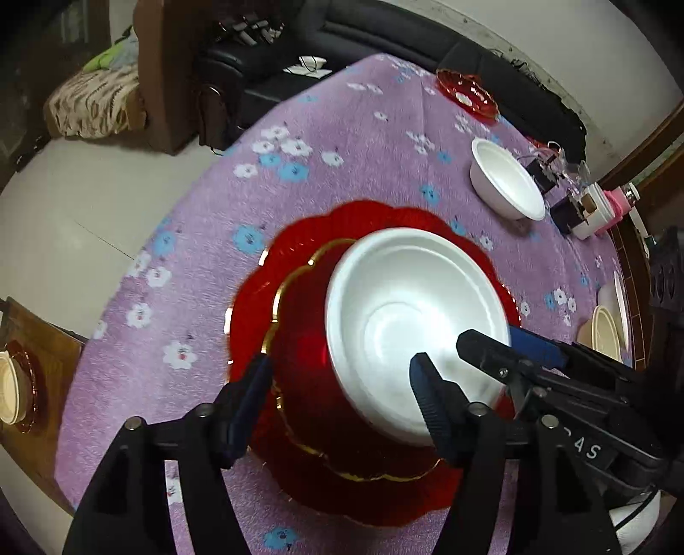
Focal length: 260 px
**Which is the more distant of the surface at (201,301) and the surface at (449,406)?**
The surface at (201,301).

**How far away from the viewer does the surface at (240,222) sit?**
17.7 cm.

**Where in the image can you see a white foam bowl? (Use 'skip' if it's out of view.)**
(411,325)

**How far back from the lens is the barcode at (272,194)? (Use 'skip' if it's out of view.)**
skip

